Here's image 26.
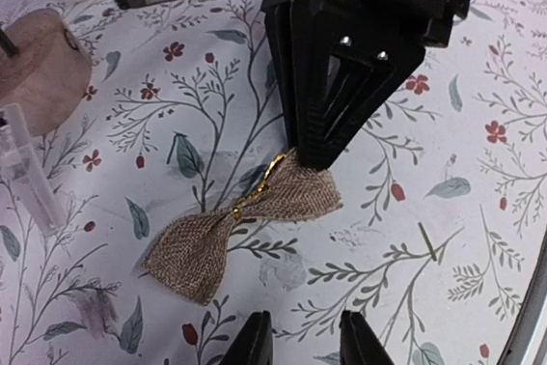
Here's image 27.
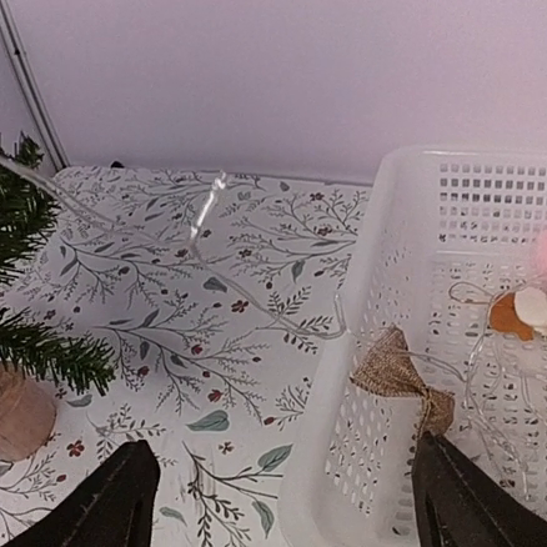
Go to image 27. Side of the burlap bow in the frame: right.
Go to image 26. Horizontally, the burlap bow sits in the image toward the left.
